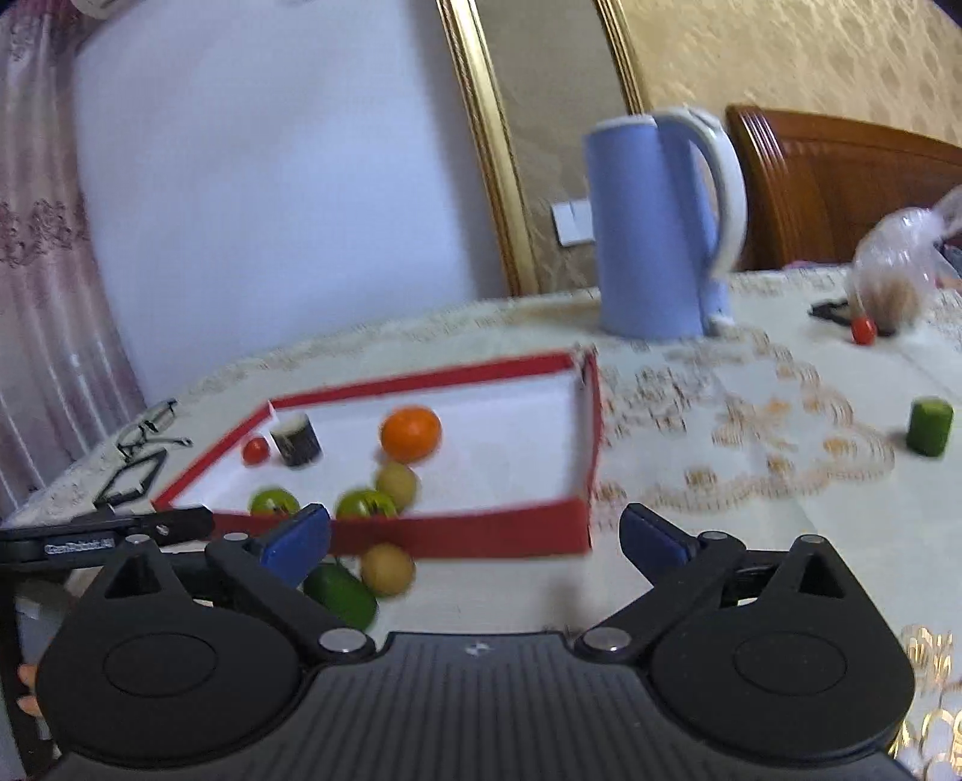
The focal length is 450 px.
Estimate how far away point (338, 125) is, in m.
0.914
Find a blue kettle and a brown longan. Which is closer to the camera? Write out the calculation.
Blue kettle: at (661, 221), depth ≈ 38.2 cm
Brown longan: at (396, 483), depth ≈ 25.7 cm
Comparison: 25.7 < 38.2
Closer to the camera: brown longan
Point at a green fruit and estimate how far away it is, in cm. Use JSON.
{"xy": [342, 594], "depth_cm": 17.6}
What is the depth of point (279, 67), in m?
0.840
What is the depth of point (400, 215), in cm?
100.6
